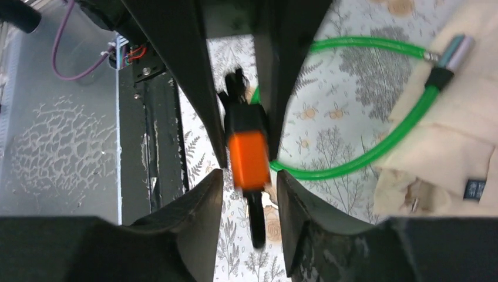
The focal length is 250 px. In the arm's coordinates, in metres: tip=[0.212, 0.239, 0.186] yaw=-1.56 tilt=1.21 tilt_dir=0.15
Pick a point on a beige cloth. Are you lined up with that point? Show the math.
Beige cloth: at (445, 154)
Where the gripper would land if it went straight down: (250, 175)
Offset right in the image ~ 0.141 m
Offset up in the image ~ 0.032 m
Image right, in the arm's axes = (cos(yaw), sin(yaw)) = (cos(-1.56), sin(-1.56)) = (0.011, -1.000)
Image up, in the arm's axes = (-sin(yaw), cos(yaw)) = (1.000, 0.011)
Move = offset right * image right + offset up * image up = 0.141 * (0.011, -1.000) + 0.032 * (1.000, 0.011) = (0.034, -0.141) m
New position = tip + move = (0.212, 0.239) + (0.034, -0.141) = (0.246, 0.098) m
Distance to move = sqrt(0.034**2 + (-0.141)**2) = 0.145 m
Lined up (within 0.02 m)? 0.145 >= 0.02, so no
